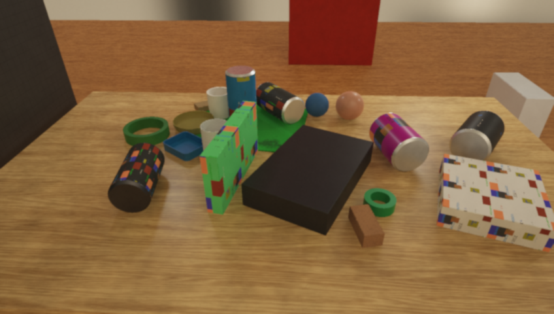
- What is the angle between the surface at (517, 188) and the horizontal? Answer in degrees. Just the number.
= 0
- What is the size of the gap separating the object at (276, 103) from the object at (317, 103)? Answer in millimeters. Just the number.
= 10
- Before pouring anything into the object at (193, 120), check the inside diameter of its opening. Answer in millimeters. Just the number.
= 90
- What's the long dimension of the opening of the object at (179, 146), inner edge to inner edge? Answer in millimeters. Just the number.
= 74
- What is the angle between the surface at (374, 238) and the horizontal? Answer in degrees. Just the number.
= 89
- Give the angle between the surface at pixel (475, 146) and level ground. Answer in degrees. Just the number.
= 90
